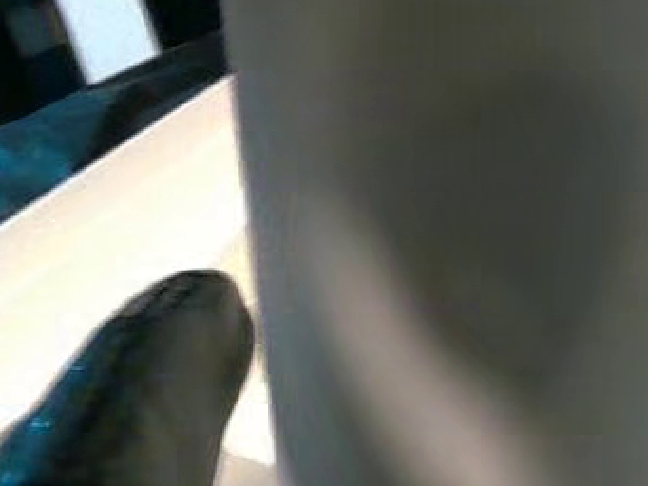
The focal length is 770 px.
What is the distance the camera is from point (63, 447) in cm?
6.8

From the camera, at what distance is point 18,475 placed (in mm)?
67

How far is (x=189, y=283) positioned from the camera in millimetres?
88

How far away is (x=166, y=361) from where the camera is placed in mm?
75

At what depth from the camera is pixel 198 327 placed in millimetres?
79
